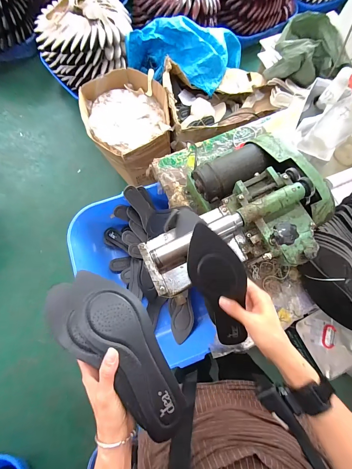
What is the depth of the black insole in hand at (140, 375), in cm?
31.3
